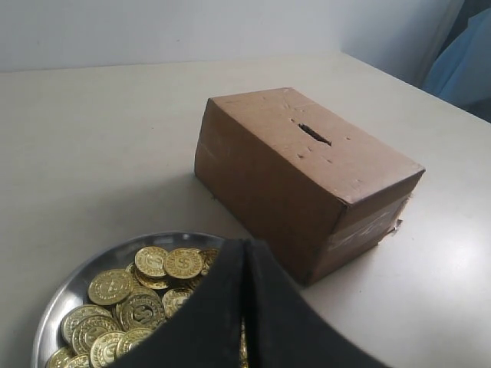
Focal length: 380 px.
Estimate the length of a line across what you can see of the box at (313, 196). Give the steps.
True size ~ 23.7 cm
Opposite edges: (200, 129), (382, 237)
Apparent size = sqrt((382 - 200)**2 + (237 - 129)**2) = 212 px
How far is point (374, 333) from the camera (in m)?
0.34
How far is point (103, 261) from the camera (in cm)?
33.2
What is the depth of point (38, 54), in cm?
63.6
